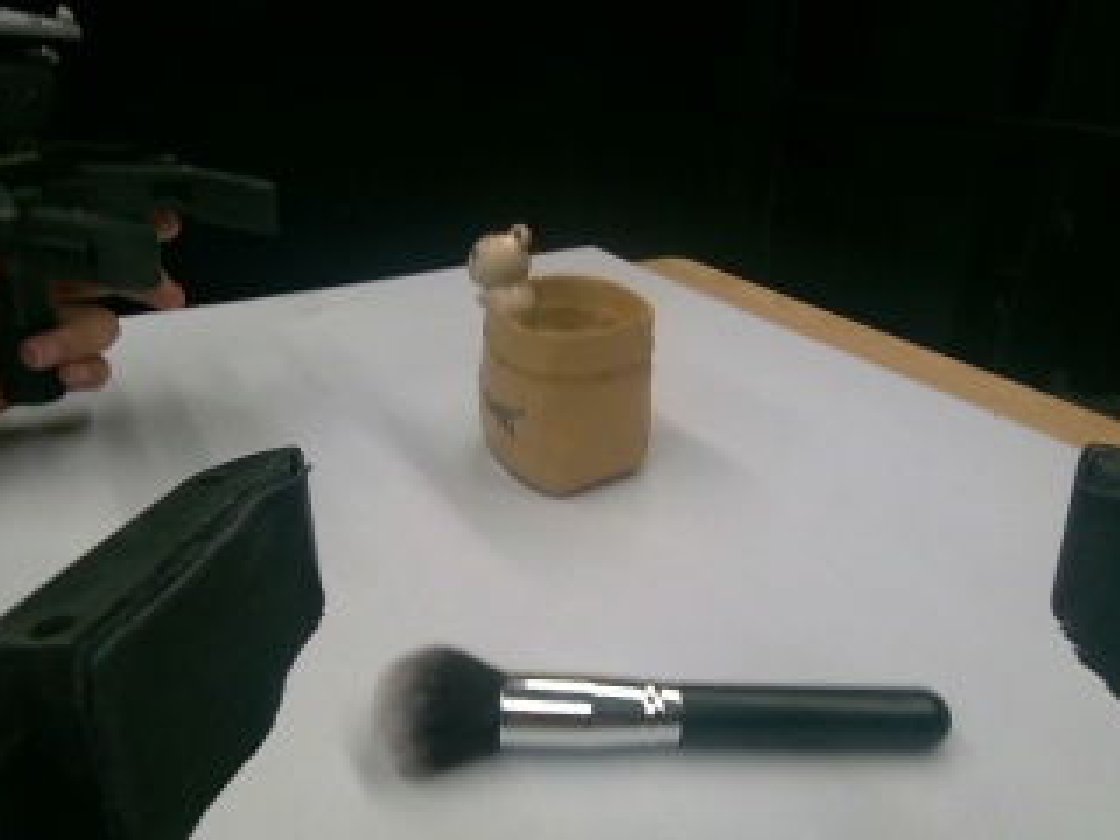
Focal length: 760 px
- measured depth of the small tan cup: 304 millimetres
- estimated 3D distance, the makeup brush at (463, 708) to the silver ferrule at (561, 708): 27 millimetres
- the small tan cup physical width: 73 millimetres
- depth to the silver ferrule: 211 millimetres
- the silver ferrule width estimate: 18 millimetres
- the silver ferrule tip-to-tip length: 49 millimetres
